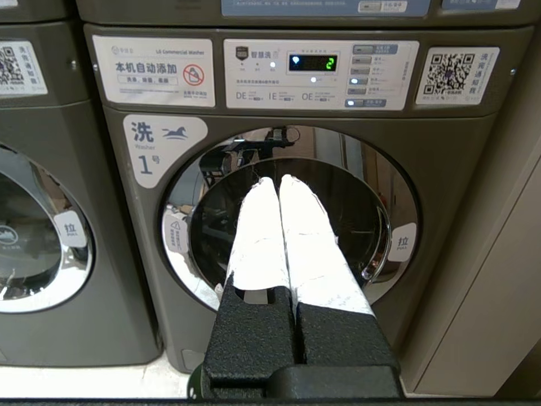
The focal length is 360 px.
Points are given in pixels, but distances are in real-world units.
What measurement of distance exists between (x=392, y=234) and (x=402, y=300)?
231 mm

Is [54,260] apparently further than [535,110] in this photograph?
Yes

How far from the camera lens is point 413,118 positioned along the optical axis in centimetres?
61.0

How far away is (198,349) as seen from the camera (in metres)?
1.03

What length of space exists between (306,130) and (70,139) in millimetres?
437

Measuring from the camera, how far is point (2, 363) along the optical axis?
1094mm

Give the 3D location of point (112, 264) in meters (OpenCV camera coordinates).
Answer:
(-0.385, 0.150, 0.869)

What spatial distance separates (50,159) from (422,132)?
68.4 centimetres

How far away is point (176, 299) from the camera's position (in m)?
0.90

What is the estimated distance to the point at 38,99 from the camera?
61.3cm

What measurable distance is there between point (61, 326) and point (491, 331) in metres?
1.13

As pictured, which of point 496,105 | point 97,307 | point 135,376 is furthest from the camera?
point 135,376

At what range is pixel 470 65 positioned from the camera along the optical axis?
0.56 m

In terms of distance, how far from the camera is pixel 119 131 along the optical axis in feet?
2.10

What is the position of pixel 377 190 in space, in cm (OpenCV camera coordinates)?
(20.0, -2.4, 70.5)

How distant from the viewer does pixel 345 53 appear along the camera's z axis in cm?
54.1

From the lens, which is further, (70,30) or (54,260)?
(54,260)

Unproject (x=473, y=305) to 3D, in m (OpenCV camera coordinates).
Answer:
(0.477, 0.243, 0.889)

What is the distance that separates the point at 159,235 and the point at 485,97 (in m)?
0.65

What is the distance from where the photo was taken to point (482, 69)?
570 mm

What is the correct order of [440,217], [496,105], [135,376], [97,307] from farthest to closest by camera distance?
1. [135,376]
2. [97,307]
3. [440,217]
4. [496,105]

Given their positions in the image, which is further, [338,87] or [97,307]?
[97,307]

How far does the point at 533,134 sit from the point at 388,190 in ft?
0.81
